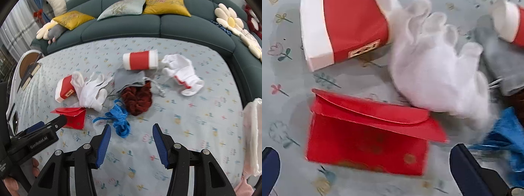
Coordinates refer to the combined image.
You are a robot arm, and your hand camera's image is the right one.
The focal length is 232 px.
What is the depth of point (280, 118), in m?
0.169
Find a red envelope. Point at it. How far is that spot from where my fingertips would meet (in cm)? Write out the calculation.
Where the fingertips would meet: at (362, 142), depth ≈ 13.1 cm
Red envelope: at (368, 138), depth ≈ 16.4 cm
Forward = object depth − fingertip depth = 16.4 − 13.1 = 3.3 cm
Right of the fingertips ≈ 0.4 cm
Down from the fingertips ≈ 0.6 cm
Straight-line distance = √(forward² + right² + down²) = √(3.3² + 0.4² + 0.6²) = 3.4 cm
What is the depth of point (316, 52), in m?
0.164
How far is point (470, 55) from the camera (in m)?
0.206
